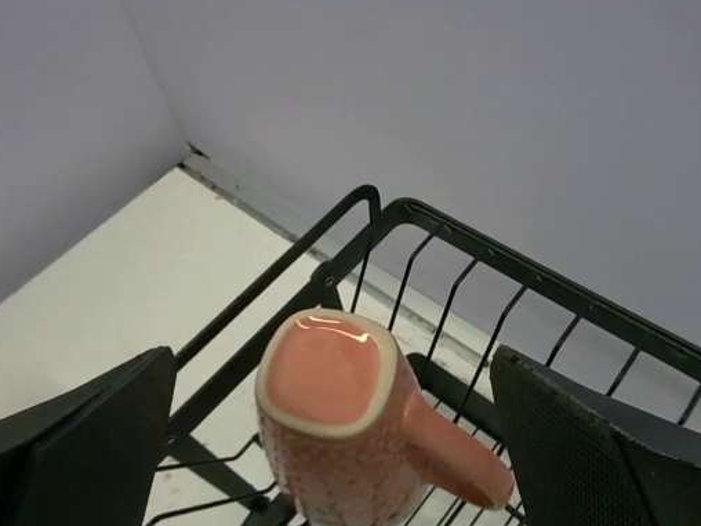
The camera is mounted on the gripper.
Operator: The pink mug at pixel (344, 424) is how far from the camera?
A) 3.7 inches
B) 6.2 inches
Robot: B)
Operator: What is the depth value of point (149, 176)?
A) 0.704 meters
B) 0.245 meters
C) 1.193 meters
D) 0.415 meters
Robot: A)
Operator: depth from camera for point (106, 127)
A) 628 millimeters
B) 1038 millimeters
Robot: A)
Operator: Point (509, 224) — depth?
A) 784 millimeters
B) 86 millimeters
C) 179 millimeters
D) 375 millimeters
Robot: D)
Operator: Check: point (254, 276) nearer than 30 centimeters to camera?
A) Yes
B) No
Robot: B)
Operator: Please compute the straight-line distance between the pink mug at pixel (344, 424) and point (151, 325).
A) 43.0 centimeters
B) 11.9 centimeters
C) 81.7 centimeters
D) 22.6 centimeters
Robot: A)
